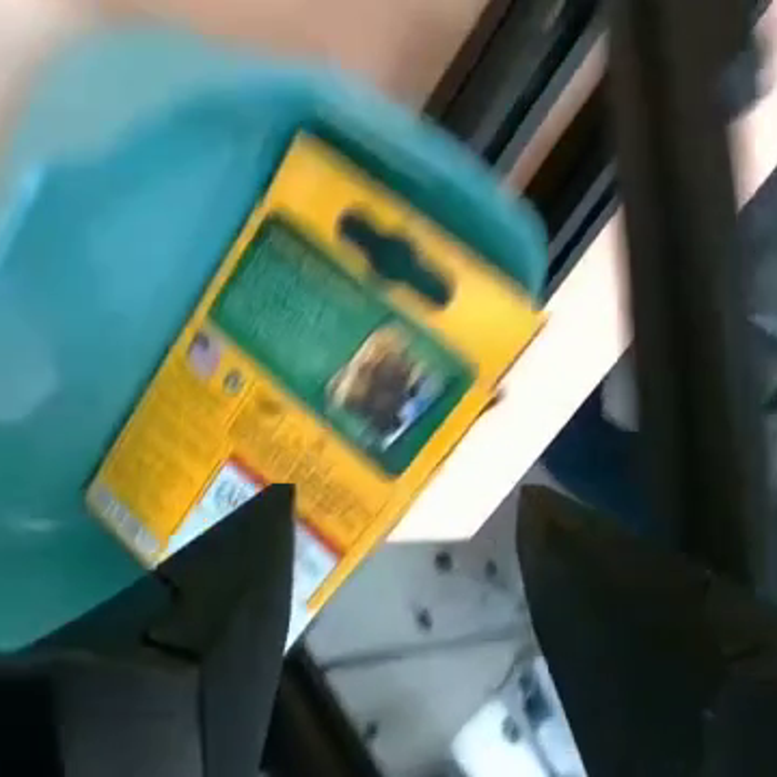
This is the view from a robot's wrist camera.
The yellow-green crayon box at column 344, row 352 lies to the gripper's left.
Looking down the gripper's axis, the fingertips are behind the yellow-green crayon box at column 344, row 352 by 0.06m.
